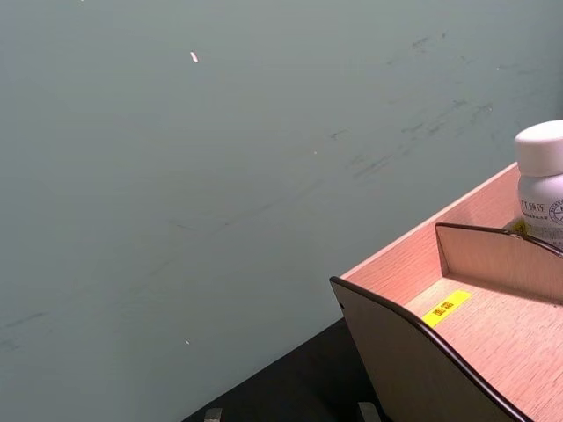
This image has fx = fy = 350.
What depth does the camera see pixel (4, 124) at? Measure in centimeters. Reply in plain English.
Estimated at 30.6 cm.
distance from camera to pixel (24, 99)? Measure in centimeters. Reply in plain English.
Depth: 30.7 cm.
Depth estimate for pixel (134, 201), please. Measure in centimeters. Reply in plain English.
Close to 35.3 cm.
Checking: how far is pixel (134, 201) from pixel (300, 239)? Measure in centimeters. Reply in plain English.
Roughly 19.1 cm.
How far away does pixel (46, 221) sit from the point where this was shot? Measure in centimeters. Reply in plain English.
That's 33.2 cm.
